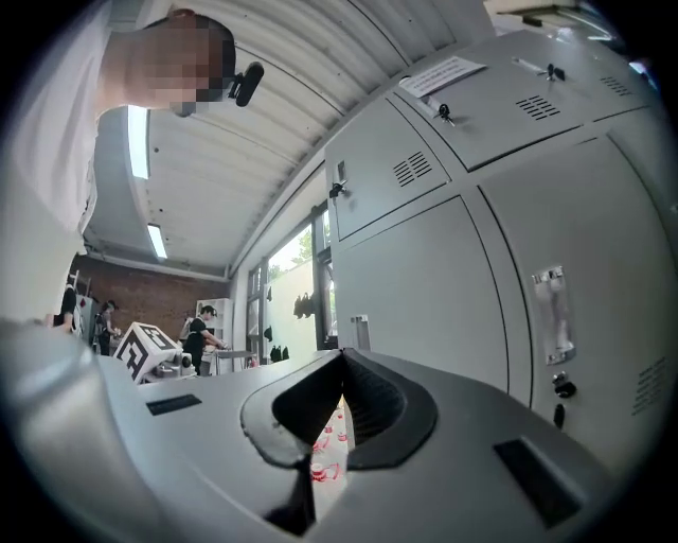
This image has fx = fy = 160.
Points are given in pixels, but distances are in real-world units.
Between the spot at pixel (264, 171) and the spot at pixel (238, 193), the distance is 0.5 meters.
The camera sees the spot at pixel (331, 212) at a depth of 0.4 meters.
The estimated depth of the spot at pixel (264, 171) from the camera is 1.6 meters.
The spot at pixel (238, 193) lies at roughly 1.8 meters from the camera.
